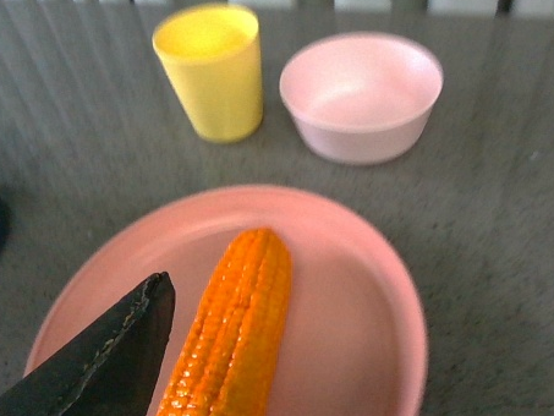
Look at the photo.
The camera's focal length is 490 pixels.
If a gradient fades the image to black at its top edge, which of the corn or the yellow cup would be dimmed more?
the yellow cup
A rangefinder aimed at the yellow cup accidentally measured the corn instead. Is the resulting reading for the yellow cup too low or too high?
too low
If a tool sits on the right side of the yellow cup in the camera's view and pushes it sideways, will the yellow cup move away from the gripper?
yes
